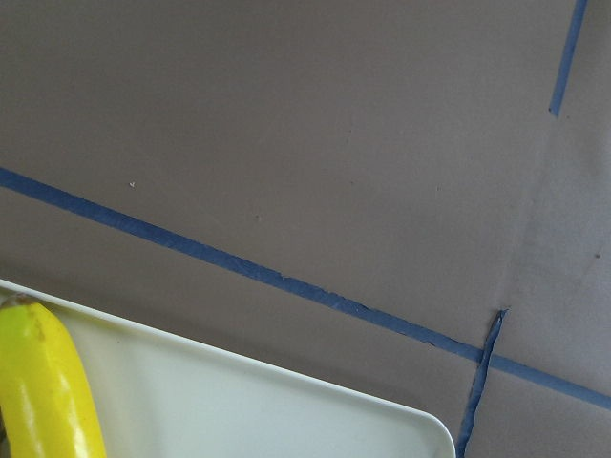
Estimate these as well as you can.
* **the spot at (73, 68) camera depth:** 266 mm
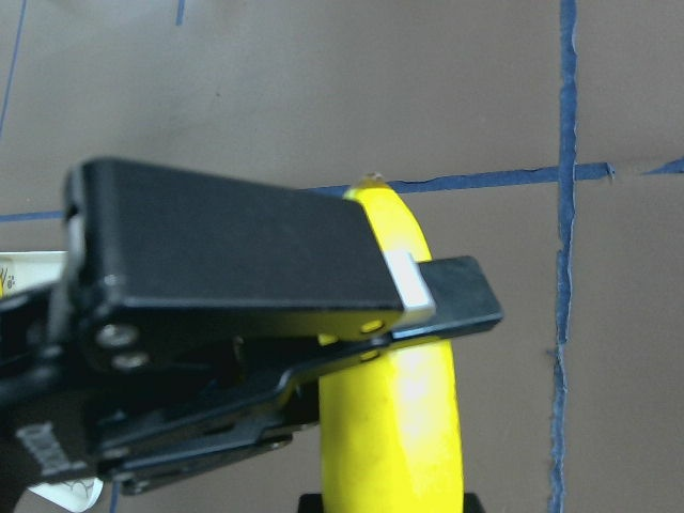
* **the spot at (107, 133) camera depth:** 587 mm
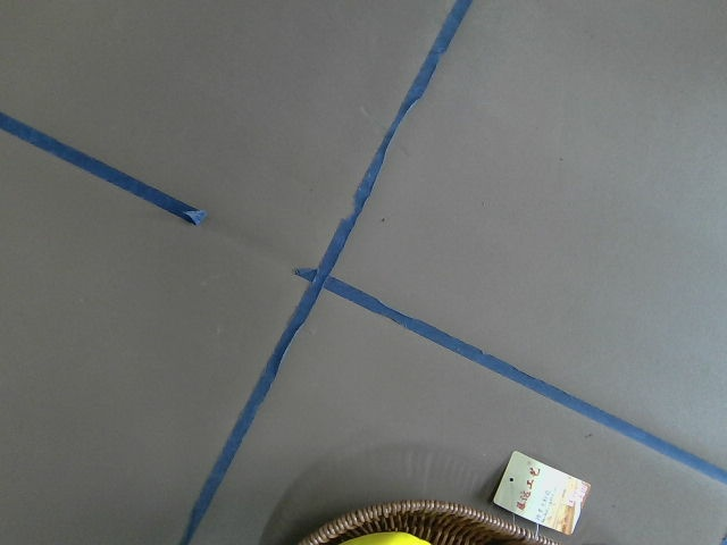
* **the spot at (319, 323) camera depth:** 374 mm
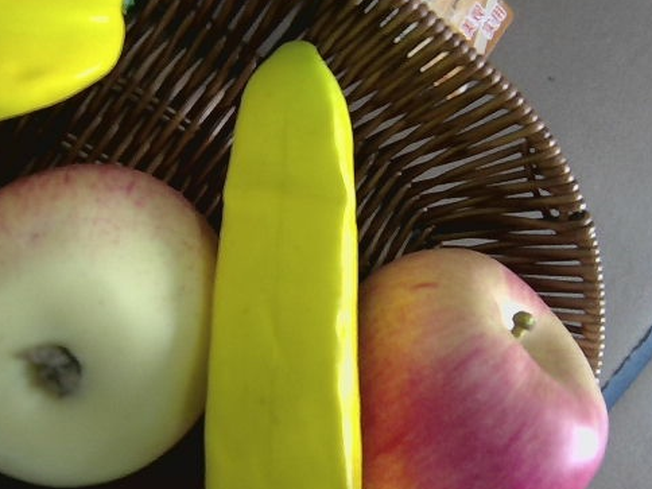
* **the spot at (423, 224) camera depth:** 225 mm
